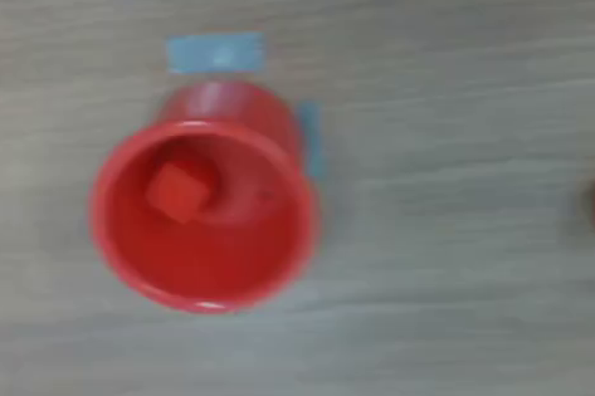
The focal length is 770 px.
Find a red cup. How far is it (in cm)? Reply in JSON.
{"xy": [203, 216], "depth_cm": 39.1}
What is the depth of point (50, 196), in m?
0.403
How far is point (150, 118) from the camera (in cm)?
37.9
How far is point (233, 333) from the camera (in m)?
0.442
